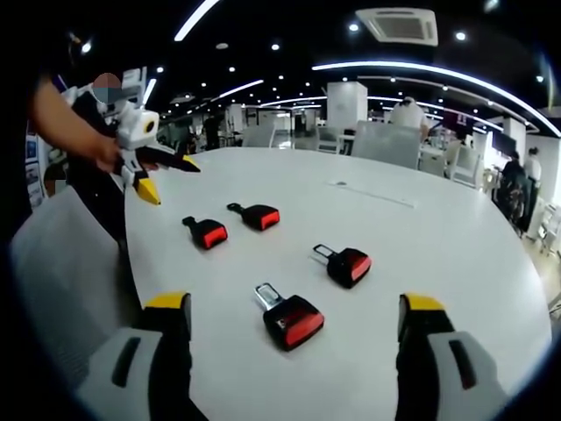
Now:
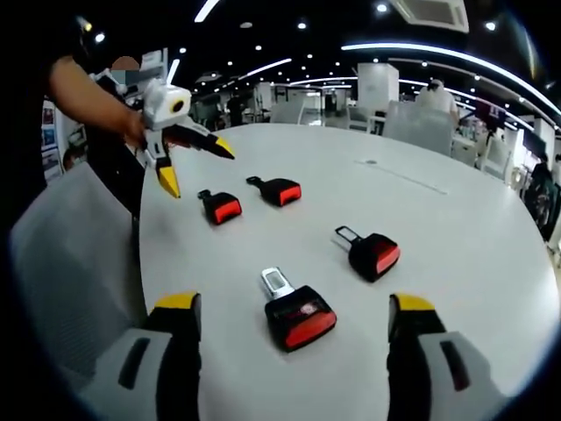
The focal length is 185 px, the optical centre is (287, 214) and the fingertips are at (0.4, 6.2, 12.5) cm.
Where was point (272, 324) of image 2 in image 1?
[270, 329]
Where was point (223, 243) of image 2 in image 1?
[213, 265]
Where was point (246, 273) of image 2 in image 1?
[239, 290]
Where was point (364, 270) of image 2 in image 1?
[341, 279]
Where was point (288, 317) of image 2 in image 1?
[284, 321]
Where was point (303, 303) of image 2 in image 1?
[296, 309]
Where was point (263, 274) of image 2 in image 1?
[256, 290]
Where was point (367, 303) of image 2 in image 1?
[347, 305]
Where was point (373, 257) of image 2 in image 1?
[348, 267]
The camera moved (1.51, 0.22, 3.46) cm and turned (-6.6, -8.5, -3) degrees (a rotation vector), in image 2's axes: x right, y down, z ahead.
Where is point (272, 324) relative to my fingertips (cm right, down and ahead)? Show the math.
Same point in image 1: (270, 329)
Lens distortion: too large to triangulate
Depth by eye ~ 13.2 cm
Right of the camera ~ -1.2 cm
Down from the camera ~ 9.0 cm
From the fingertips = (right, down, depth) - fingertips = (-1.2, 9.0, 13.2) - (0.4, 6.2, 12.5) = (-1.6, 2.8, 0.7) cm
Would closing now pinch that exact spot? no
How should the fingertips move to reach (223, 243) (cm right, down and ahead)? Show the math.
Same point in image 1: (213, 265)
Lens distortion: too large to triangulate
Depth by eye ~ 24.6 cm
Right of the camera ~ -9.0 cm
Down from the camera ~ 4.0 cm
From the fingertips = (right, down, depth) - fingertips = (-9.0, 4.0, 24.6) - (0.4, 6.2, 12.5) = (-9.4, -2.2, 12.1) cm
Would closing now pinch that exact spot? no
